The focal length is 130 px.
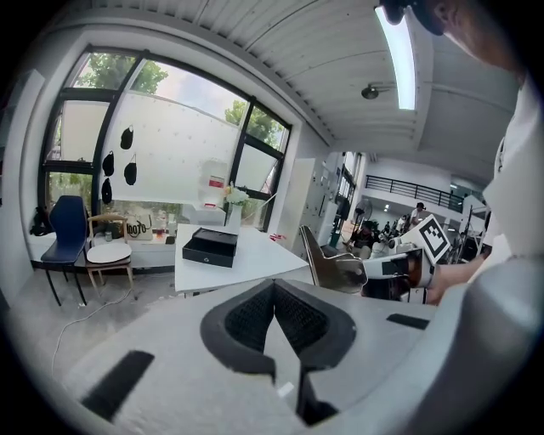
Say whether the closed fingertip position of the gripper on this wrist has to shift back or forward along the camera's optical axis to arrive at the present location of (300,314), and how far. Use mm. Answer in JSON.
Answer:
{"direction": "back", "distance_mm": 39}

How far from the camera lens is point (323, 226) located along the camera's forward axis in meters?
2.63

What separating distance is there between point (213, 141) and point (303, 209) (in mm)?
1646

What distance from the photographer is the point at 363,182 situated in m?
5.82

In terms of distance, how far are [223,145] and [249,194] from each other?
0.89 metres

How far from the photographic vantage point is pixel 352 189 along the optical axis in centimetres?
572.8

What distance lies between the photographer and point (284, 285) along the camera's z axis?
0.321 feet

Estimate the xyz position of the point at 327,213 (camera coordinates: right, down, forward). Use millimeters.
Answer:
(1197, -51, 2613)

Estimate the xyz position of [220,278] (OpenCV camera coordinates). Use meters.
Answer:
(-0.205, 0.251, 0.467)

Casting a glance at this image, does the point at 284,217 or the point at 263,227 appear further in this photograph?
the point at 263,227

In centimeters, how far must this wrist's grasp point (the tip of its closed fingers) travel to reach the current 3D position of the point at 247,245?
76.8

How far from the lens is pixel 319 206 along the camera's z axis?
2.31 meters

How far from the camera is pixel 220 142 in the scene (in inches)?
62.63

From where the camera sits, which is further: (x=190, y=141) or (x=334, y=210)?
(x=334, y=210)

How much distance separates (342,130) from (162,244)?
12.261 ft

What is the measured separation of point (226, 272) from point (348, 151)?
3.40 m

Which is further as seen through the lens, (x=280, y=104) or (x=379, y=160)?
(x=379, y=160)

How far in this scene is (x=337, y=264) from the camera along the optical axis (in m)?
0.17

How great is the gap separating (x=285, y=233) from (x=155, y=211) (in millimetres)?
1976

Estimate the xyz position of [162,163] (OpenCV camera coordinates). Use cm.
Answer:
(-128.2, -62.0, 118.2)

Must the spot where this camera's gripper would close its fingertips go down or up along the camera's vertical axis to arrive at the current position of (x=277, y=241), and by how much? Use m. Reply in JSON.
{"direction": "down", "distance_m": 0.380}

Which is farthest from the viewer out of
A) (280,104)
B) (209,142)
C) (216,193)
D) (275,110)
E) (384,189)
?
(384,189)

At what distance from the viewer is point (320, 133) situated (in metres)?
2.40

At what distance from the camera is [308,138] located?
2.29m

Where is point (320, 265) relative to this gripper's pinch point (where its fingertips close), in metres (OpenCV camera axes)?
(0.064, 0.020, 0.065)

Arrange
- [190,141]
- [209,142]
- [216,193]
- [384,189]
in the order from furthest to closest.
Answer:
[384,189]
[209,142]
[190,141]
[216,193]

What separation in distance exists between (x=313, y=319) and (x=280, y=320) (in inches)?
1.78
